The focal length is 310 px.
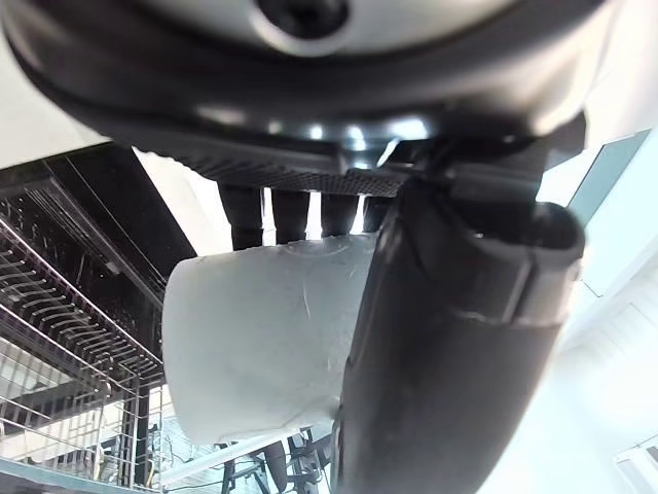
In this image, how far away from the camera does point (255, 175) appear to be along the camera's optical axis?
3.21 inches

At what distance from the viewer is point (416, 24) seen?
40mm

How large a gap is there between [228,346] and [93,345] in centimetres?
69.1

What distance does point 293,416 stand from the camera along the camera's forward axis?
0.09 metres

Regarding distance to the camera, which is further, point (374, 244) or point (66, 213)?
point (66, 213)

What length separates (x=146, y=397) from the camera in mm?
744

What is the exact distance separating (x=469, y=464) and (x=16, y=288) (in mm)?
663

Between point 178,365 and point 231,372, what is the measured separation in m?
0.02

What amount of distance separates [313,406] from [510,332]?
6.2 cm

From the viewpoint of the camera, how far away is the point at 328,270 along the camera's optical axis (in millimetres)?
103

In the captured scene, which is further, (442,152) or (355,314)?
(355,314)

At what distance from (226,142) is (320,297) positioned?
0.06 m

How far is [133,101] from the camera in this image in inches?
1.83

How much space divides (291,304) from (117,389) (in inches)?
33.67

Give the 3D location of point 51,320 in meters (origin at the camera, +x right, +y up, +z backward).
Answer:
(-0.497, -0.106, -0.529)

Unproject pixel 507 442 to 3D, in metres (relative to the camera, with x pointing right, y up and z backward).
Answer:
(0.033, -0.037, -0.063)

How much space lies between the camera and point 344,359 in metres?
0.09

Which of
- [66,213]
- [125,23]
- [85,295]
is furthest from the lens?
[85,295]

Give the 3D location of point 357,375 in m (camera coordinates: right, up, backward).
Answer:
(0.003, -0.026, -0.070)

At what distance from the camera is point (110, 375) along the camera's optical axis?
26.66 inches

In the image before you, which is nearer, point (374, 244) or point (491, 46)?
point (491, 46)

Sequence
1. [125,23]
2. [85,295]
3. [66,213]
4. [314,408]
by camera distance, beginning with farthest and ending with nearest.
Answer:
[85,295]
[66,213]
[314,408]
[125,23]

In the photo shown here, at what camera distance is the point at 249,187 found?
0.342ft
